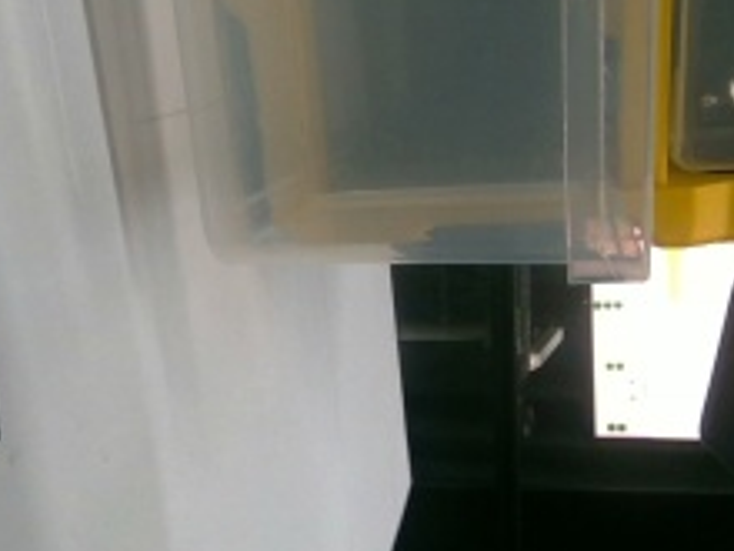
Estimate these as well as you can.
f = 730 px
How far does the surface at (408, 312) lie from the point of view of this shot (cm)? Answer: The surface at (408, 312) sits about 163.5 cm away.
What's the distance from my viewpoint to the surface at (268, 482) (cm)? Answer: 24.4 cm, roughly.
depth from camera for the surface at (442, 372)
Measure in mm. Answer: Estimated at 1628 mm.
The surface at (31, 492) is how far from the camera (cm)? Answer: Roughly 12.6 cm.
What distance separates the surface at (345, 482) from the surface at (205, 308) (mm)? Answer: Close to 169 mm.
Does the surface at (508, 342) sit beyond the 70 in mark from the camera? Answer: no
